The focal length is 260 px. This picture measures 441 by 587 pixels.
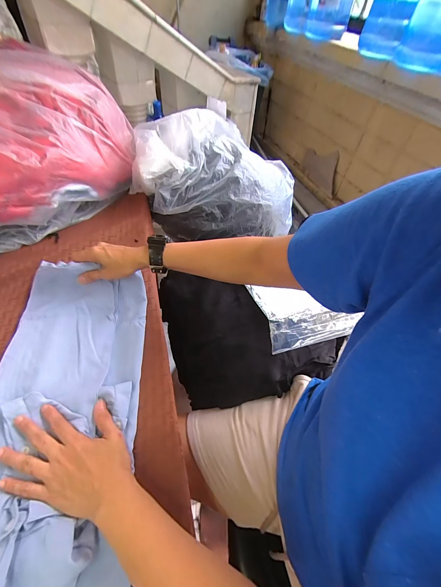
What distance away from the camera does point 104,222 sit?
2.110ft

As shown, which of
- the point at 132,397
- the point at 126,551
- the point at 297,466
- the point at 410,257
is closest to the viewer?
the point at 410,257

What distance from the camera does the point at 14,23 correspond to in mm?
1388

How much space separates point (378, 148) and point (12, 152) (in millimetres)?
1758

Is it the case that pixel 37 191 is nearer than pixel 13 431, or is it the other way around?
pixel 13 431

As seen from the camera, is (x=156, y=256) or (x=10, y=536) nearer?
(x=10, y=536)

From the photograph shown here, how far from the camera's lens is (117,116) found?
68.4 centimetres

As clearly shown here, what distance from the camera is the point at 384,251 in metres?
0.207

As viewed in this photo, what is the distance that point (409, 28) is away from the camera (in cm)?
113.4

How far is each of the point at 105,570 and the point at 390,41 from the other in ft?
6.493

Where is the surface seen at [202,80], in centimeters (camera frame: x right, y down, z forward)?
(-6.1, -71.0, 85.8)

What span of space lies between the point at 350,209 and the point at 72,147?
560 millimetres

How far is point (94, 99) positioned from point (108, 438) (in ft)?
2.292

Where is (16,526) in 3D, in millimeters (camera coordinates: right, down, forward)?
(-221, 253, 279)

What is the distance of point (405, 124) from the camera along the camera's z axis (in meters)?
1.334

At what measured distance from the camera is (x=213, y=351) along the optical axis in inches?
19.91

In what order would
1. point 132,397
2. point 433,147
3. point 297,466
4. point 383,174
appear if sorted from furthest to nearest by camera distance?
point 383,174
point 433,147
point 132,397
point 297,466

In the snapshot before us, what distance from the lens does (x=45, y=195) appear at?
1.668ft

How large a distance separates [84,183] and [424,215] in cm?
62.1

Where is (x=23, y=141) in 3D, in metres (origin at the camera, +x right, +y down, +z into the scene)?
(-0.363, -0.281, 0.475)

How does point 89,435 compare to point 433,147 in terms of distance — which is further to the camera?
point 433,147

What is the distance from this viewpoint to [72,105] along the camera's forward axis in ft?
1.805

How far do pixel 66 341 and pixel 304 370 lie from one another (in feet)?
1.456
